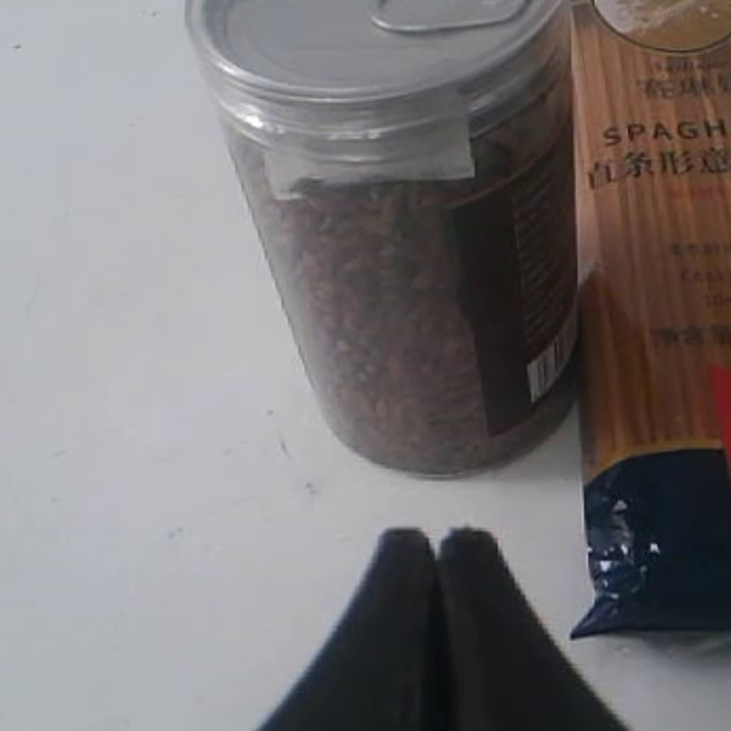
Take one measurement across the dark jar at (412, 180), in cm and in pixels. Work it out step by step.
Real size ≈ 6.8 cm
Opposite edges: (257, 232), (574, 126)
Size in pixels = √((574 - 257)² + (232 - 126)²) = 334 px
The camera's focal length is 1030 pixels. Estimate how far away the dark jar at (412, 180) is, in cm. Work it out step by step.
Distance from the camera = focal length · real size / size in pixels = 1030 · 6.8 / 334 = 21.0 cm
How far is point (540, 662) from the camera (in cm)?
8.7
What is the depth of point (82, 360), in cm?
30.7
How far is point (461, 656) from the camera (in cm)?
8.8
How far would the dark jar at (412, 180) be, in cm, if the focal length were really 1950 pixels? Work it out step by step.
Distance from the camera = focal length · real size / size in pixels = 1950 · 6.8 / 334 = 39.7 cm
